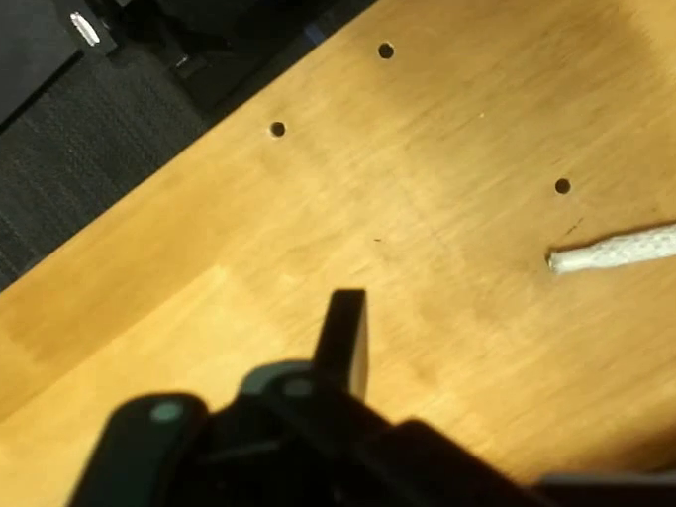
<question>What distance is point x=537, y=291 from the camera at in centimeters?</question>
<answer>44.5 centimetres.</answer>
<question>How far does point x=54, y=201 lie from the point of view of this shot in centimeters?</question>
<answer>132.3 centimetres.</answer>
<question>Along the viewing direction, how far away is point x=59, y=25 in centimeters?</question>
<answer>46.5 centimetres.</answer>
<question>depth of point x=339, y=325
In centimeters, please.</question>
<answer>14.0 centimetres.</answer>
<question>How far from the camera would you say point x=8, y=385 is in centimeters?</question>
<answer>52.3 centimetres.</answer>
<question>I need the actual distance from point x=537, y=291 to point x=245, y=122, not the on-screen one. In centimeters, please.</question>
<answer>20.8 centimetres.</answer>
